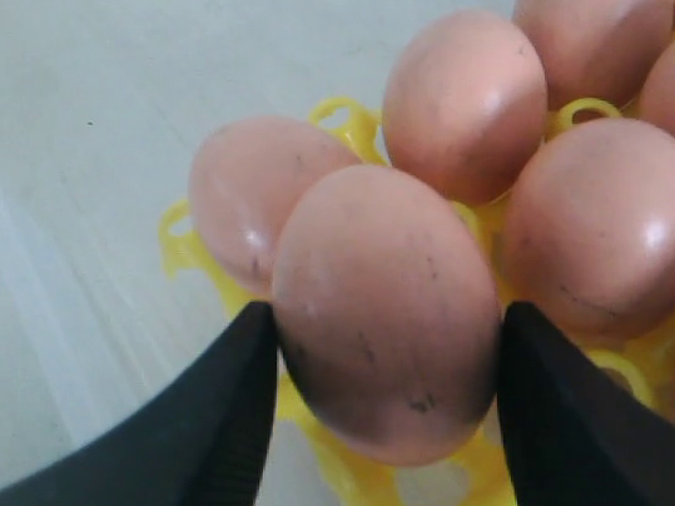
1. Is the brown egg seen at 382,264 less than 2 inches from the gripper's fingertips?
Yes.
